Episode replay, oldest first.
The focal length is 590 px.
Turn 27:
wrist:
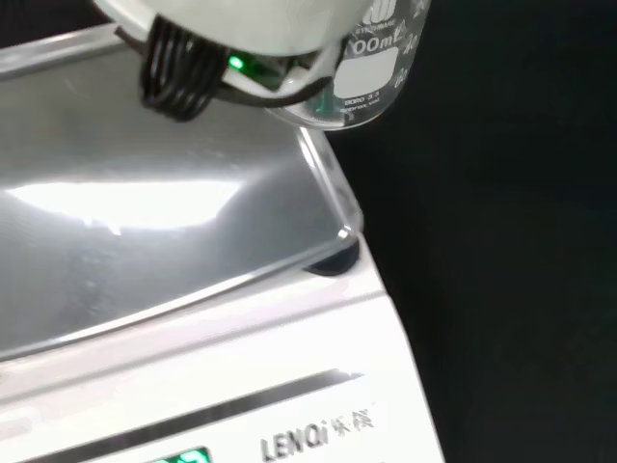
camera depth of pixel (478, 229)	309 millimeters.
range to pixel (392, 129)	345 millimeters.
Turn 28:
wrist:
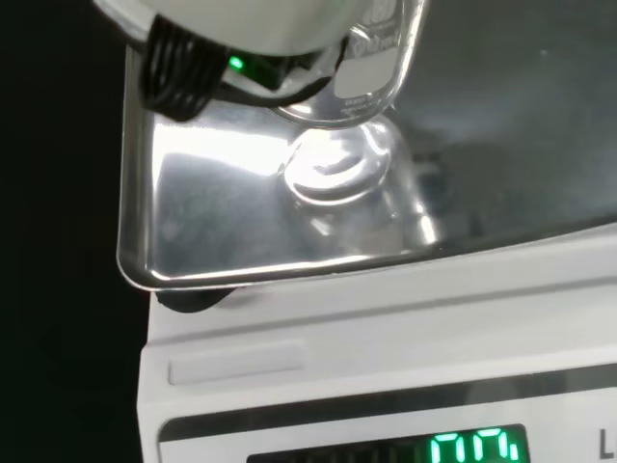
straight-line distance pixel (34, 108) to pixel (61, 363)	133 millimeters.
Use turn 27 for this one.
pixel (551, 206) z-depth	315 millimeters.
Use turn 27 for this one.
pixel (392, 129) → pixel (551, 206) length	97 millimeters.
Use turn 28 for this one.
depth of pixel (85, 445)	225 millimeters.
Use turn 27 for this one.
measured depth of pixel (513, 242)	304 millimeters.
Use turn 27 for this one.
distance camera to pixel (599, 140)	337 millimeters.
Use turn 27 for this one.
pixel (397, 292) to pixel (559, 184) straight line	112 millimeters.
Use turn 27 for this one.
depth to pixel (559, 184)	322 millimeters.
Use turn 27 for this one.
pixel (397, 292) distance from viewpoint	292 millimeters.
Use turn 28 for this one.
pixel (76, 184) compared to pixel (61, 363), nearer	Pixel (61, 363).
